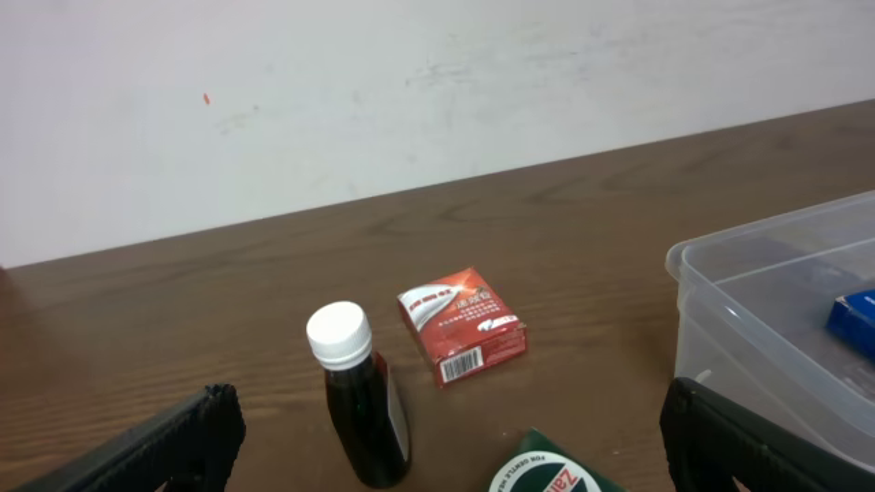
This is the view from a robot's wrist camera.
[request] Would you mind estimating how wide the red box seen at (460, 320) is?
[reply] 2.7 in
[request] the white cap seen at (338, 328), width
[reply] 1.1 in
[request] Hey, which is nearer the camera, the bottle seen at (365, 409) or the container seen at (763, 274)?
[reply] the bottle
